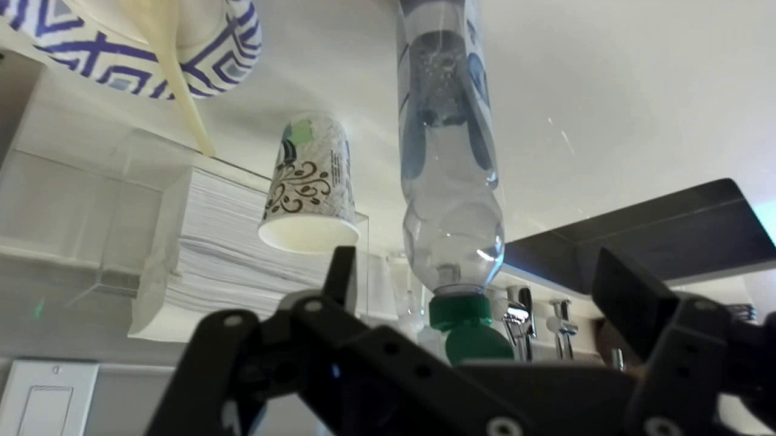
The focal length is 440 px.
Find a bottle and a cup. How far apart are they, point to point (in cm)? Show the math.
Bottle: at (453, 229), depth ≈ 22.0 cm
Cup: at (308, 221), depth ≈ 36.1 cm
Gap across the image ≈ 9.8 cm
Depth gap = 36.1 − 22.0 = 14.1 cm
Total distance = √(gap across the image² + depth gap²) = √(9.8² + 14.1²) = 17.2 cm
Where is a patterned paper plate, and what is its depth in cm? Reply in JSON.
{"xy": [109, 58], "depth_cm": 30.7}
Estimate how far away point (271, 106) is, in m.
0.406
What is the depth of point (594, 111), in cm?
41.3
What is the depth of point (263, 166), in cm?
50.0
